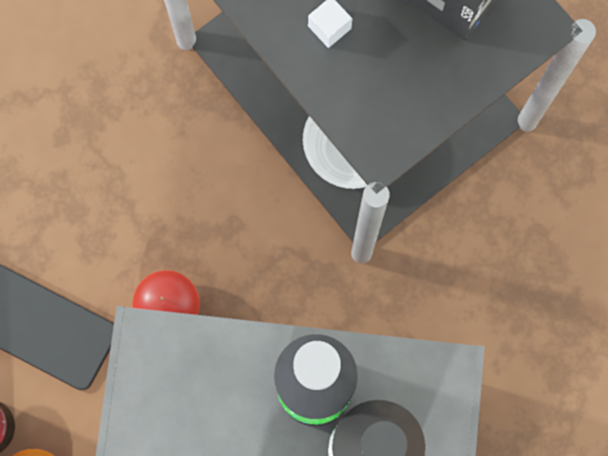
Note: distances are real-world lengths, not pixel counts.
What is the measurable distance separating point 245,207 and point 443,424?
1.335ft

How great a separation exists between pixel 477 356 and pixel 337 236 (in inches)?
13.21

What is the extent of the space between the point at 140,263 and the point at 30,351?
145 mm

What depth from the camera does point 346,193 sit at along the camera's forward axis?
136.7 centimetres

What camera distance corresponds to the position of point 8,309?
4.402 feet

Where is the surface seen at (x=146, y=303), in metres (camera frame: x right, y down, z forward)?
(-0.158, 0.076, 1.290)

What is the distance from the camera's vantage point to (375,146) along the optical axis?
1.087m

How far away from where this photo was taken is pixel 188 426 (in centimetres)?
105.2

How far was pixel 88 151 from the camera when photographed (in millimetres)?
1382

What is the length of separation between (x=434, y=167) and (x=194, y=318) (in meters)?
0.406

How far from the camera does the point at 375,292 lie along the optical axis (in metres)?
1.353

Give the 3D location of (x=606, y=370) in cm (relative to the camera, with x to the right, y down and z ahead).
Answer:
(31.4, 14.8, 133.7)

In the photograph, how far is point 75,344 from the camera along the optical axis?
1.334m

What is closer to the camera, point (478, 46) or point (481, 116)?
point (478, 46)

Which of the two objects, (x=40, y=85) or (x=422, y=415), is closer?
(x=422, y=415)

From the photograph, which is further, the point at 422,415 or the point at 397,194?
the point at 397,194

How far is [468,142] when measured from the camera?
1.377 metres

